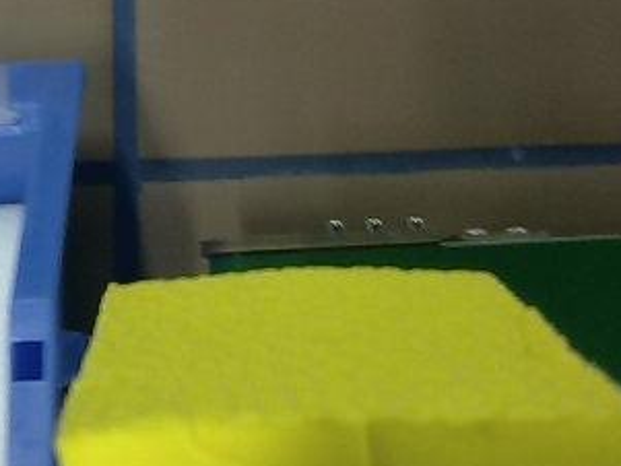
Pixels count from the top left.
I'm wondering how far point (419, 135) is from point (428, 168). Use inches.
0.6 inches
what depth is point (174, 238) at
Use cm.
39.1 centimeters
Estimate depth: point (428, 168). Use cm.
40.8 centimeters
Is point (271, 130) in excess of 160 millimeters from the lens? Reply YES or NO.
YES
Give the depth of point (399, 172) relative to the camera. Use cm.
40.6 centimeters
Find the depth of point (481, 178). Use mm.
410 millimeters
